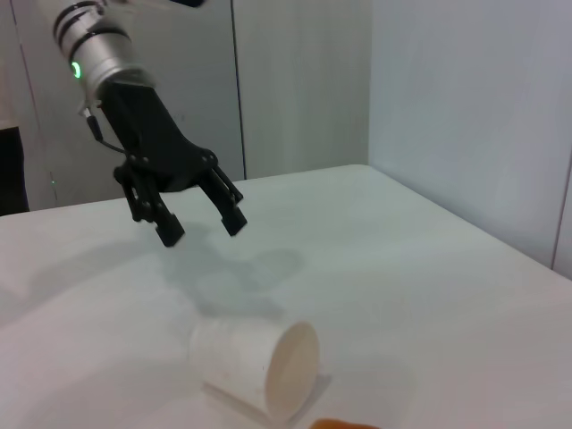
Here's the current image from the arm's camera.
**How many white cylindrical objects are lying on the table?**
There is one white cylindrical object lying on the table.

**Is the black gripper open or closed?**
It is open.

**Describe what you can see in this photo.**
A robot arm with a black gripper reaches in from the upper left over a white table. A white cylindrical object lies on its side on the table, and part of an orange object shows at the bottom edge. Pale grey and white panels stand behind the table.

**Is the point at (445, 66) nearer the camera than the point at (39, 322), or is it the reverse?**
the point at (39, 322)

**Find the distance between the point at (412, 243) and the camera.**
29.1 inches

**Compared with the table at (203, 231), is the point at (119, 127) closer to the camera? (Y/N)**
Y

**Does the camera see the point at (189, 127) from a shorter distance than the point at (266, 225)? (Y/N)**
N

